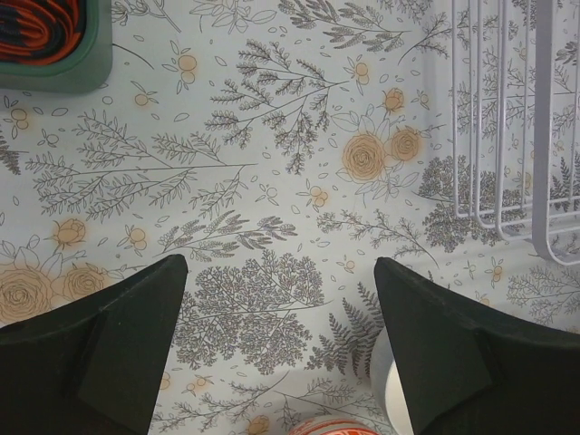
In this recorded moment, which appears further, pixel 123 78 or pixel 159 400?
pixel 159 400

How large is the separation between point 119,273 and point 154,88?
5.41 inches

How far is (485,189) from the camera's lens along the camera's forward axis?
338 mm

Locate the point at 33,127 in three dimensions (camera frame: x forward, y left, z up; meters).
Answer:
(0.237, 0.168, 0.063)

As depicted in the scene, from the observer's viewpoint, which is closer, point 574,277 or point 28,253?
point 28,253

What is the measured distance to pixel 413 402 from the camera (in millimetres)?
107

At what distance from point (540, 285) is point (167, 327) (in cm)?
40.0

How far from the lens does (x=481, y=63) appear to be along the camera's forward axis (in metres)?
0.316

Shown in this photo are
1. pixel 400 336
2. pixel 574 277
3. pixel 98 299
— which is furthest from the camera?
pixel 574 277

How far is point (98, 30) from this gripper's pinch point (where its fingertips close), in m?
0.140

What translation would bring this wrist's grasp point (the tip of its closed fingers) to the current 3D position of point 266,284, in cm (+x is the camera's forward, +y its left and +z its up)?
(14.4, 1.2, -3.4)

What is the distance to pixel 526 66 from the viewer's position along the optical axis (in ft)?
1.090

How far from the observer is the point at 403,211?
0.318 meters

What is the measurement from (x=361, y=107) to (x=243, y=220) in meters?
0.136

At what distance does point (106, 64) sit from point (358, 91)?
0.616 ft

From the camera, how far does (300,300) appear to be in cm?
30.3

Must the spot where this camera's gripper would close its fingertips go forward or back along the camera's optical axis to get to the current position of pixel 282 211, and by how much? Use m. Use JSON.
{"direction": "forward", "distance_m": 0.140}

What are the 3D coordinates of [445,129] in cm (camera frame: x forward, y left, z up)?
(31.9, -14.7, 8.3)

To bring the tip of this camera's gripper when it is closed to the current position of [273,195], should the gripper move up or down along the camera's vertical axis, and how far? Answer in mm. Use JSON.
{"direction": "up", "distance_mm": 38}

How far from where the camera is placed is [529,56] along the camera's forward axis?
33.2 cm

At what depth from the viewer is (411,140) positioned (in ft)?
1.021

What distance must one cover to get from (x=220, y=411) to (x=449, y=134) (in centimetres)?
31.5

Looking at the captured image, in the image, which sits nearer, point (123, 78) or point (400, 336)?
point (400, 336)

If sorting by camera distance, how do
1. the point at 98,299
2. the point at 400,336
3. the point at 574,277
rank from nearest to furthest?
the point at 98,299 < the point at 400,336 < the point at 574,277

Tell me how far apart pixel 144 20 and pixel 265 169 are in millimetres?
135

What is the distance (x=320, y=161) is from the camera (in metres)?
0.292

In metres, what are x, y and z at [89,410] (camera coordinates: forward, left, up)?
(0.077, 0.043, -0.042)
